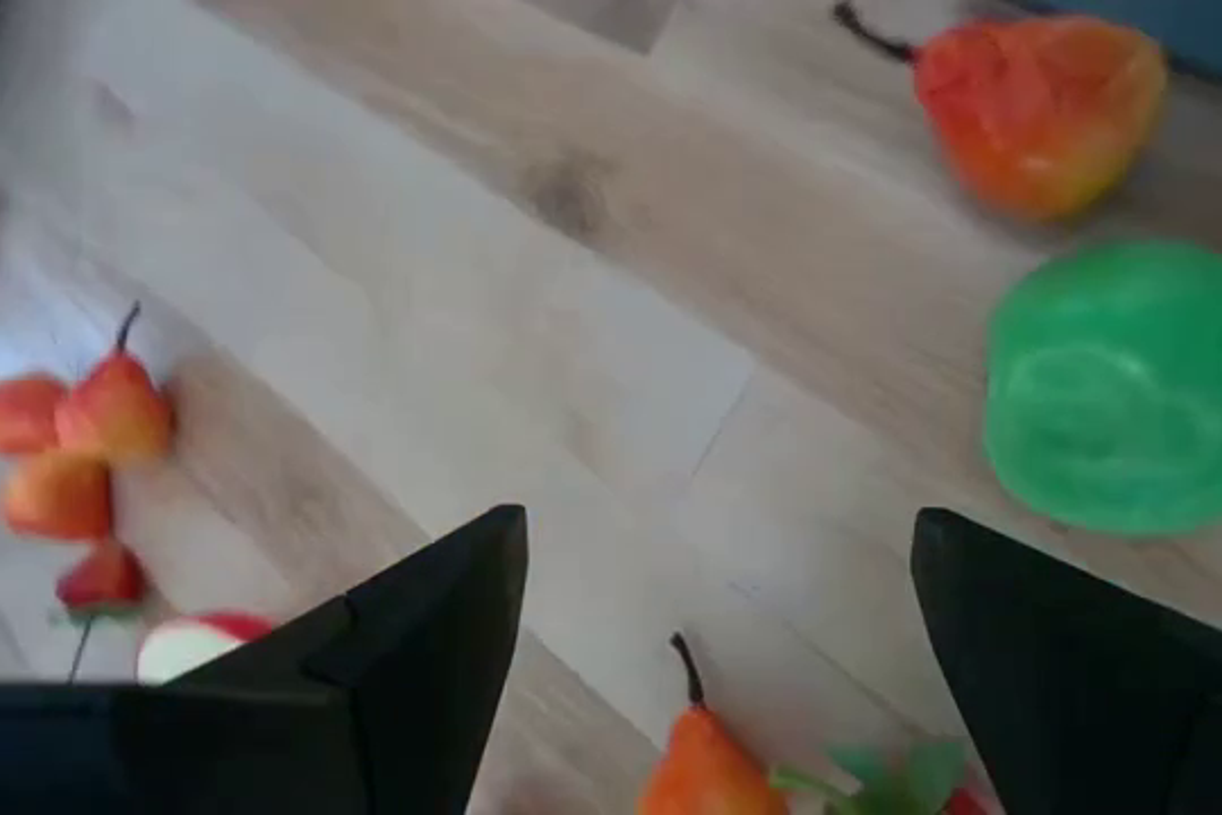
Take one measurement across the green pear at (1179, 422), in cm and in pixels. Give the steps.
Actual size ≈ 4.5 cm
Opposite edges: (1179, 243), (1179, 535)
Apparent size = 535 − 243 = 292 px
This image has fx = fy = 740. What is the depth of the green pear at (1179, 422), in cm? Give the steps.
Distance from the camera = focal length × actual size / apparent size = 740 × 4.5 / 292 = 11.4 cm
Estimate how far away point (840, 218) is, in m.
0.146
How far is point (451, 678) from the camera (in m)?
0.078
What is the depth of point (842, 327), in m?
0.147
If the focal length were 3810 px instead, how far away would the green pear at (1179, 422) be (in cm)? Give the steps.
Distance from the camera = focal length × actual size / apparent size = 3810 × 4.5 / 292 = 58.7 cm
